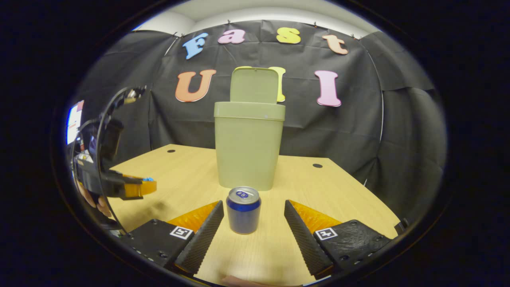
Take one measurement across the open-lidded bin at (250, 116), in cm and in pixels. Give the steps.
Real size ≈ 18.9 cm
Edges: (214, 125), (281, 131)
Apparent size = √((281 − 214)² + (131 − 125)²) = 67 px
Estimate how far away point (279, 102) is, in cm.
75.3
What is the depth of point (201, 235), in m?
0.071
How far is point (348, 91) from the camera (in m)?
0.601
